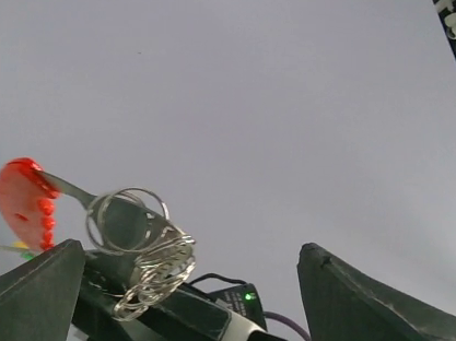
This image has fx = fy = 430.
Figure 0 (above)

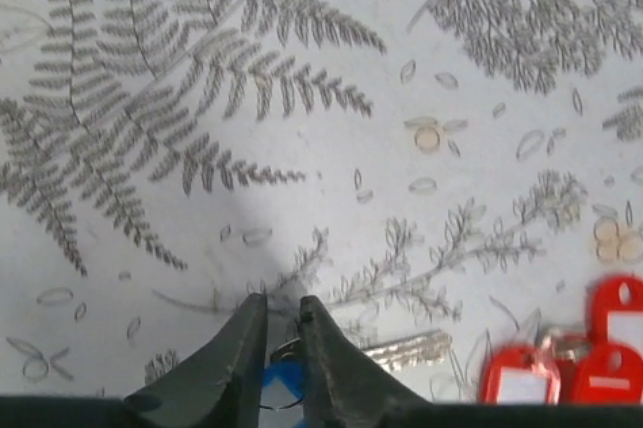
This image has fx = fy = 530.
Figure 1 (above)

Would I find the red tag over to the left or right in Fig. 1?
right
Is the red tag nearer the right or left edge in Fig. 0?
left
